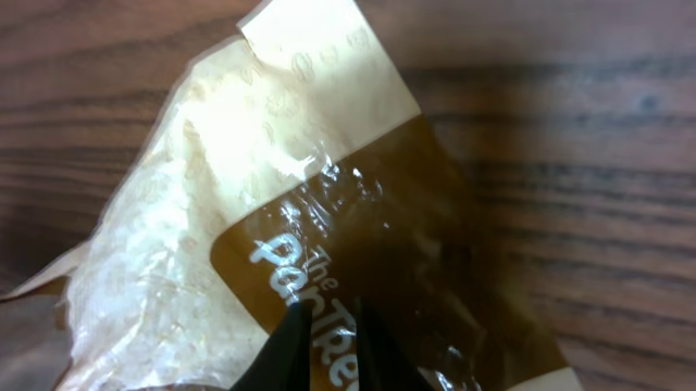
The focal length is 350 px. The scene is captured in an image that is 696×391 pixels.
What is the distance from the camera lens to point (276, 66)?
84 mm

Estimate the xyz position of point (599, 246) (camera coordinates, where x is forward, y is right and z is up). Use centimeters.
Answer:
(7.8, 5.7, -1.2)

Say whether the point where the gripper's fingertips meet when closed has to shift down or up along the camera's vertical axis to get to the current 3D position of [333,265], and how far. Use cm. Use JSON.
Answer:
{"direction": "up", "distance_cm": 1.7}

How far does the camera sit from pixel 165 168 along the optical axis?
93mm

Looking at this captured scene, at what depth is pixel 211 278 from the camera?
9.4 cm

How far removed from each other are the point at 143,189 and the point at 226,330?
0.148 ft

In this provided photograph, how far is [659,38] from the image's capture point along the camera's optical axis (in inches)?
2.69

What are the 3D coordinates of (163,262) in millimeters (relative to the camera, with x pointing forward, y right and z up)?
(96, -49, -19)

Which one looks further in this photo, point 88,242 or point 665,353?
point 88,242

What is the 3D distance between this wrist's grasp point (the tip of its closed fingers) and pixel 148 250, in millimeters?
57

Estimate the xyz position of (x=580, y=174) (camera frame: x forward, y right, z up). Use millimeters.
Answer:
(77, 52, 4)

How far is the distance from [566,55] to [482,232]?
0.04 metres

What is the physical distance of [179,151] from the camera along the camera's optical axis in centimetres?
9.1

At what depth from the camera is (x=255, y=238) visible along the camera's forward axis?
88 mm

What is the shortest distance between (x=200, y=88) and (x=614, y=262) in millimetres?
106

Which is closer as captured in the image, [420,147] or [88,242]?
[420,147]

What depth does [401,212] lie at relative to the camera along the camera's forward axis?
8.1 centimetres

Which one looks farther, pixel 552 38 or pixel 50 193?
pixel 50 193

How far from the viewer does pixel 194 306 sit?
0.10m

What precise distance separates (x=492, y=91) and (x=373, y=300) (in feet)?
0.18

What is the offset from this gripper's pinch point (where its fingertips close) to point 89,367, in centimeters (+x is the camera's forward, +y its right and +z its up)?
(1.2, -7.8, -1.8)

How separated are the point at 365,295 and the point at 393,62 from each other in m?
0.06

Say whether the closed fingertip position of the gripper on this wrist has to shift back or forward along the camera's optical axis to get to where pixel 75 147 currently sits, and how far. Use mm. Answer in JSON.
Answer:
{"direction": "forward", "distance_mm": 30}

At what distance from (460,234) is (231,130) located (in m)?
0.06

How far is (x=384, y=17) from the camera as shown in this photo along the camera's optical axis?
8.4 cm
